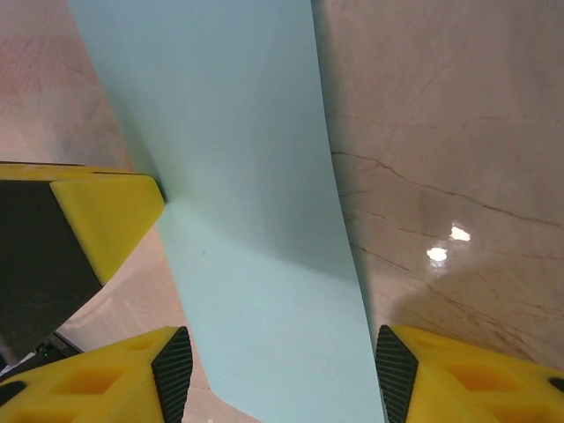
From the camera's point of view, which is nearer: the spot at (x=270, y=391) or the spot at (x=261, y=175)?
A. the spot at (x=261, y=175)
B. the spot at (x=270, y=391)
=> A
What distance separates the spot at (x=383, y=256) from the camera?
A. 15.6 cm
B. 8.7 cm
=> B
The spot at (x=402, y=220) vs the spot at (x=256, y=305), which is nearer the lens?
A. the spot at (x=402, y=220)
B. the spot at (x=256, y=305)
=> A
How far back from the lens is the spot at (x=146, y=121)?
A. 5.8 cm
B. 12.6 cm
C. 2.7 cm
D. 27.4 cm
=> B
